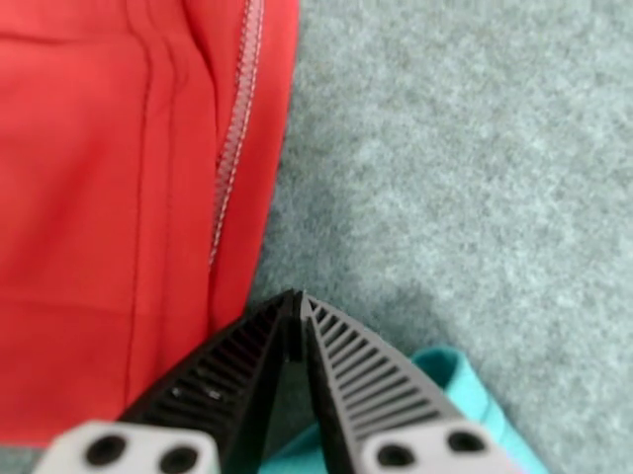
(1) the depth at the surface at (431,456), in inches? A rough figure will do.
Solution: 3 inches
(2) Please report the distance between the lens and the surface at (434,454). Report lengths in inches. A rough figure will do.
Solution: 3 inches
(3) Tell me if the surface at (405,447) is nearer to the camera than 7 inches.
a) Yes b) No
Solution: a
